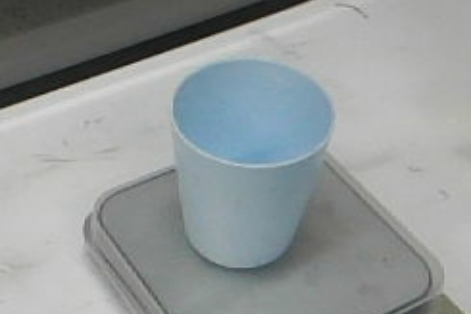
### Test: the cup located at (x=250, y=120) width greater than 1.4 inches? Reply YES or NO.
YES.

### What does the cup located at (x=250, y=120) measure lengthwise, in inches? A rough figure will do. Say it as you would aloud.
Four inches.

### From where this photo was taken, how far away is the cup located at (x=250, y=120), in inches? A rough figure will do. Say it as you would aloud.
Eighteen inches.

